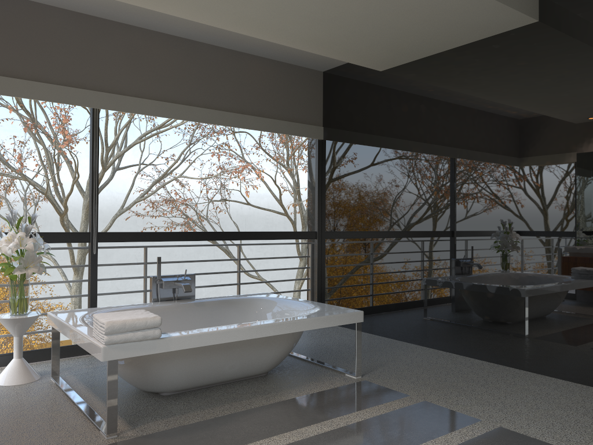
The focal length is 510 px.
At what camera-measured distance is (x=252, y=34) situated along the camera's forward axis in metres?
4.39

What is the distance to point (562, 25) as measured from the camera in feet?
12.9

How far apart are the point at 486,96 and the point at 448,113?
0.39 m

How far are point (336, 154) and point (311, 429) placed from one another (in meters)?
3.62

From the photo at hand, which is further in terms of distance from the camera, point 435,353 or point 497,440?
point 435,353

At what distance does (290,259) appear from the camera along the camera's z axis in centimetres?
782

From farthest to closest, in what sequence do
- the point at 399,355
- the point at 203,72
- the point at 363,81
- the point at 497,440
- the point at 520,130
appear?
the point at 363,81
the point at 203,72
the point at 399,355
the point at 520,130
the point at 497,440

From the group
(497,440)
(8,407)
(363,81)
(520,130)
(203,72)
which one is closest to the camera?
(497,440)

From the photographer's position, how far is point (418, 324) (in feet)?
16.3

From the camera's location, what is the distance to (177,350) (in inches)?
128

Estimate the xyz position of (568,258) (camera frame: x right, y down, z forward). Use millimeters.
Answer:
(2046, 306, 3855)

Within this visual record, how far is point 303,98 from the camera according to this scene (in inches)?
236

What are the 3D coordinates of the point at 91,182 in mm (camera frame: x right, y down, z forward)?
(-1812, -311, 4544)

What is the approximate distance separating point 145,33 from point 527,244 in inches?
153

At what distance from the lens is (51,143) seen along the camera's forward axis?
591 inches

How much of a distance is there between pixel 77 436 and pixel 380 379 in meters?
2.11

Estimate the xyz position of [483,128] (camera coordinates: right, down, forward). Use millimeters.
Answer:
(1617, -765, 4447)

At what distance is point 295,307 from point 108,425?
6.21ft

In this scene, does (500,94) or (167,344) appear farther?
(500,94)

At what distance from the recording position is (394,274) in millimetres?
5226

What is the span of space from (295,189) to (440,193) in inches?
702

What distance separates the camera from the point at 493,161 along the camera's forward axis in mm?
4366

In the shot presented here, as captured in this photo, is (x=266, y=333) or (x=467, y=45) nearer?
(x=266, y=333)
